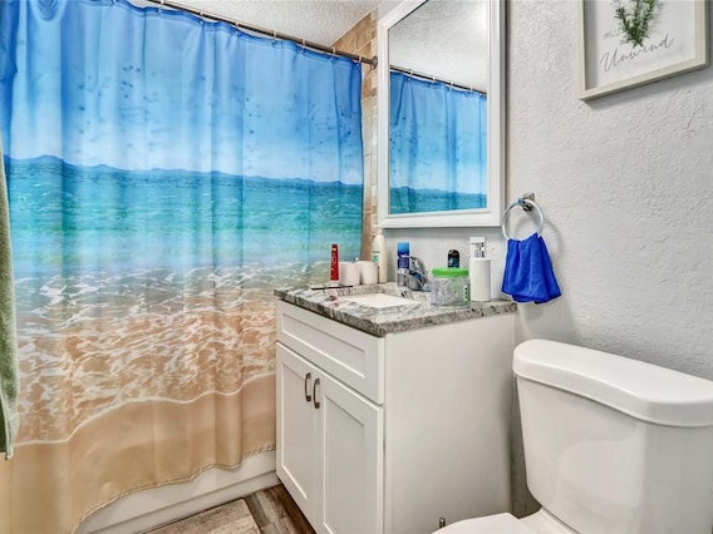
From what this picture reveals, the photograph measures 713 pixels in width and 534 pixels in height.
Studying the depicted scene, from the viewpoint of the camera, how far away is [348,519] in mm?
1144

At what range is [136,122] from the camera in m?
1.42

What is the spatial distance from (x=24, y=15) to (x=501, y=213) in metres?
1.63

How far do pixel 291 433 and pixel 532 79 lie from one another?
1494mm

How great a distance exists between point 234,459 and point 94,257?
0.96 metres

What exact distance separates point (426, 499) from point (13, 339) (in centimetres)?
107

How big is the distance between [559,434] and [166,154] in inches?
60.8

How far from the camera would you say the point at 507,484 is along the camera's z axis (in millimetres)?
1223

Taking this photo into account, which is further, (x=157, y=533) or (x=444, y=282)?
(x=157, y=533)

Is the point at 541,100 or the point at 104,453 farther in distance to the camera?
the point at 104,453

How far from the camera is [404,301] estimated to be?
4.72ft

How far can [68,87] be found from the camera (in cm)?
131

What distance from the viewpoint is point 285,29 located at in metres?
2.00

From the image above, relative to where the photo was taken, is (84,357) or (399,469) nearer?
(399,469)

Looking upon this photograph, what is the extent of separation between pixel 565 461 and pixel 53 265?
5.22 ft

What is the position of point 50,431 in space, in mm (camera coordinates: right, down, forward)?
(-1002, 542, 1301)

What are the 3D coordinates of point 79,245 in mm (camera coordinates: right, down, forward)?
(-941, -75, 1347)

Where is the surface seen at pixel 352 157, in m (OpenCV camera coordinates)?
(-0.02, -0.53, 1.85)

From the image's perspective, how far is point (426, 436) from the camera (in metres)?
1.04

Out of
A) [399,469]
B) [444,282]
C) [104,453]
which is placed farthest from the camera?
[104,453]

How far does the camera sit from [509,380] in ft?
3.98

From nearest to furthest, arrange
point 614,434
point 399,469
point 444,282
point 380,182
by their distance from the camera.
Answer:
point 614,434 → point 399,469 → point 444,282 → point 380,182

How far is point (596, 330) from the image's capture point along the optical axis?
102cm
